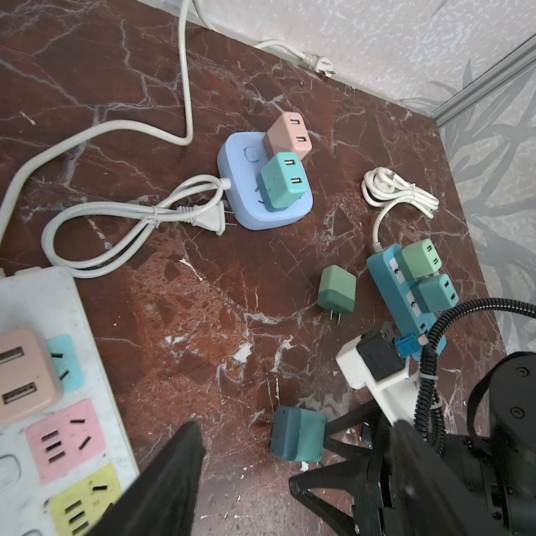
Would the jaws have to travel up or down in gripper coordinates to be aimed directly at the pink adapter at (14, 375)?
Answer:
down
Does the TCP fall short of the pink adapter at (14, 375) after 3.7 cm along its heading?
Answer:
yes
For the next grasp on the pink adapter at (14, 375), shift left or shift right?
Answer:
left
